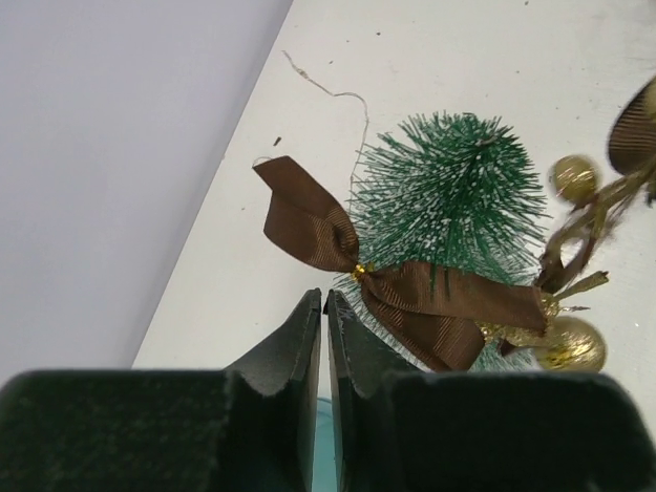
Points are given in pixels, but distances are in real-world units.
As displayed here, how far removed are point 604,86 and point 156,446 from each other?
2.047 ft

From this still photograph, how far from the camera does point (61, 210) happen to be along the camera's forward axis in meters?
0.556

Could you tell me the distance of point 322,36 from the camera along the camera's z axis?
2.322 ft

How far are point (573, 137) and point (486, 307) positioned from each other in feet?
1.483

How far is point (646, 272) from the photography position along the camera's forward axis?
44.1 centimetres

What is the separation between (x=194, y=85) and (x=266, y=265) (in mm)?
315

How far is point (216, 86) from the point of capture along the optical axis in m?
0.701

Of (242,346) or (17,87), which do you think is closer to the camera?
(17,87)

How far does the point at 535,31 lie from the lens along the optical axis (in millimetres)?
552

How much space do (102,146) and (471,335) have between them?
588mm

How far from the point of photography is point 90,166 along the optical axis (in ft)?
1.872

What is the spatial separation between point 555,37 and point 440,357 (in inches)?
22.29

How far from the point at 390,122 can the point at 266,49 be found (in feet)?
1.018

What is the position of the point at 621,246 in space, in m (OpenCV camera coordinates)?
(0.328, 0.000, 0.455)

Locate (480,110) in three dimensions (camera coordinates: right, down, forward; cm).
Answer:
(20.7, -18.4, 56.0)

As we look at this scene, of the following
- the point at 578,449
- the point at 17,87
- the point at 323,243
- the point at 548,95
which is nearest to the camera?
the point at 578,449

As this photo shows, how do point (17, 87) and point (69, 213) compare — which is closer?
point (17, 87)

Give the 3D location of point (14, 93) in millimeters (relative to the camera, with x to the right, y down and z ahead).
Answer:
(-364, -176, 474)

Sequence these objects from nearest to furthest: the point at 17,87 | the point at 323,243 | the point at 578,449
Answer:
the point at 578,449 → the point at 323,243 → the point at 17,87

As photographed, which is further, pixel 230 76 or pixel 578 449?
pixel 230 76

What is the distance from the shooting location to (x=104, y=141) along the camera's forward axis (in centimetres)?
57.5

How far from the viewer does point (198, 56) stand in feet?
2.147

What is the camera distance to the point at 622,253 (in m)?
0.453
